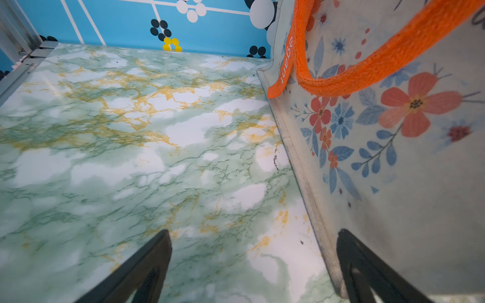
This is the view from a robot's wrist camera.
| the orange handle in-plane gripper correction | 7.9 cm right, 10.1 cm up |
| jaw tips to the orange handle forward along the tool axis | 2.0 cm |
